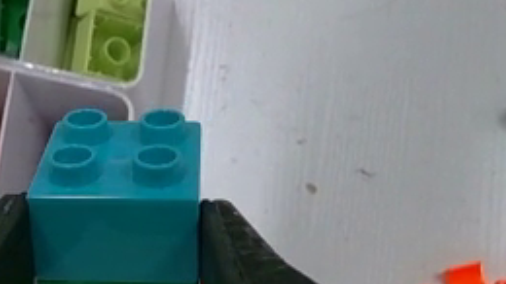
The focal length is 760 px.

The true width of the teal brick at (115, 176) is 3.1 cm.
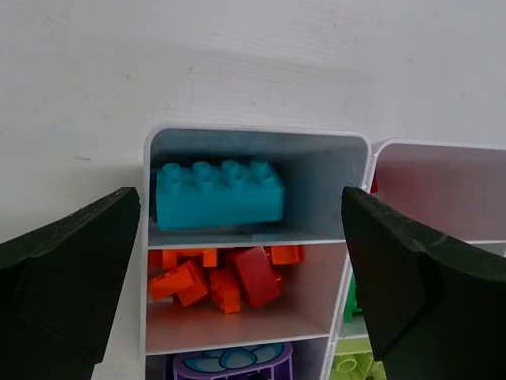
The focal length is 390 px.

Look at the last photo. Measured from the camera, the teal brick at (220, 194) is 20.3 cm away.
